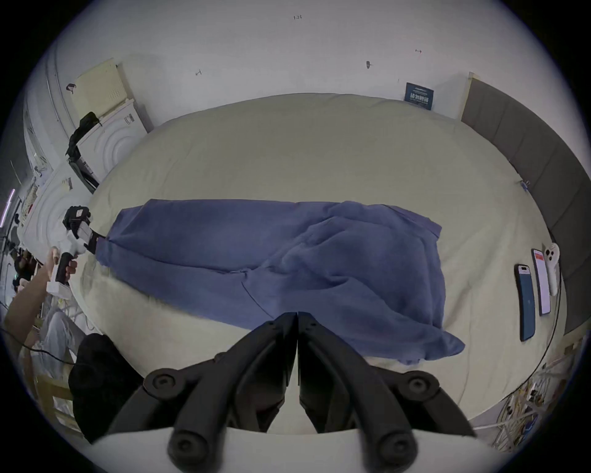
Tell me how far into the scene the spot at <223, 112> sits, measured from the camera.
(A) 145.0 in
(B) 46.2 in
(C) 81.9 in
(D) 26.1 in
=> D
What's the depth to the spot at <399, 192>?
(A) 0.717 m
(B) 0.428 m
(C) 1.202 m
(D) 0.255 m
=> D
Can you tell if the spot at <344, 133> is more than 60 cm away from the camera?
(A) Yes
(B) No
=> B
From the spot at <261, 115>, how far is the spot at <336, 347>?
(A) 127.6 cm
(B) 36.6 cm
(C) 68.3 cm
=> C
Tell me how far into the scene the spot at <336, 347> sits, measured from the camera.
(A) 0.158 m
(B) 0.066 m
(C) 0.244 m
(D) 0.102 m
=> B
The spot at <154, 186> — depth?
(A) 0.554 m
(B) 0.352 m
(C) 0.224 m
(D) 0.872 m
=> B
